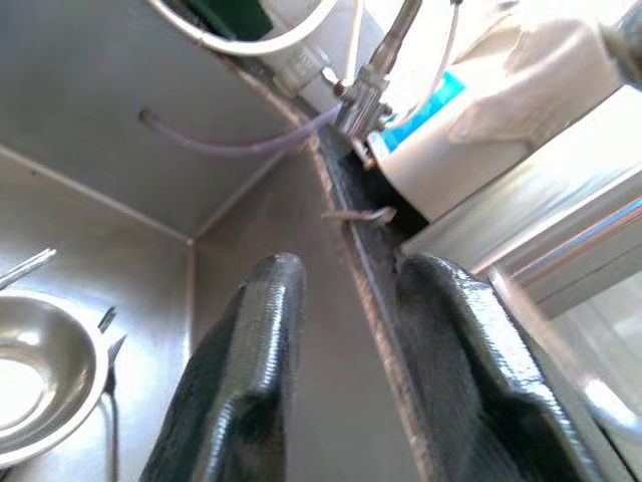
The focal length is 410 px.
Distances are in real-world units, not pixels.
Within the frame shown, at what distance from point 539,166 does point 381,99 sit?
141mm

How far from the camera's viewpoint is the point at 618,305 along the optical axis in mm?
529

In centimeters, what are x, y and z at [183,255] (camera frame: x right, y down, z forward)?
(-17.8, 2.1, 50.9)

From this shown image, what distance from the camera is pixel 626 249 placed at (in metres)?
0.301

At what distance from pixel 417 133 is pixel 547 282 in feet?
0.646

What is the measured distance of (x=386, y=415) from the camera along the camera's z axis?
246 mm

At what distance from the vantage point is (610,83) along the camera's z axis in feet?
1.187

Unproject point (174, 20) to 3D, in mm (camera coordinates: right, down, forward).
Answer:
(-125, -184, 336)

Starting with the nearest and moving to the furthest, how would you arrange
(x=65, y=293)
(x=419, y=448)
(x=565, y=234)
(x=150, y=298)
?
(x=419, y=448)
(x=565, y=234)
(x=65, y=293)
(x=150, y=298)

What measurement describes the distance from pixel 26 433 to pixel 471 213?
1.241 feet

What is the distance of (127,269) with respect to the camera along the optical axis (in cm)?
43.4

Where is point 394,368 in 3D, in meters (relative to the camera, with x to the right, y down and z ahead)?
(0.047, 0.084, 0.258)

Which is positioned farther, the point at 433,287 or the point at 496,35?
the point at 496,35

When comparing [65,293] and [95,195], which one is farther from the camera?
[95,195]

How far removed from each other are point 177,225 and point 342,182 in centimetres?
23.8

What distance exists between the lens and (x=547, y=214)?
30.3cm

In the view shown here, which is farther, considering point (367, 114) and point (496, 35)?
point (496, 35)

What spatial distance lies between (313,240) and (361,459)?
0.182 meters

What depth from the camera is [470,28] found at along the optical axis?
16.11 inches

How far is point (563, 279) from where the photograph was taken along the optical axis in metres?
0.317

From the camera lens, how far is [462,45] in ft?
1.382

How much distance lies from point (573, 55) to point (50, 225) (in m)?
0.521

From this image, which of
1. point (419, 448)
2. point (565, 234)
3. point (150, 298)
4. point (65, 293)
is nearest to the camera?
point (419, 448)
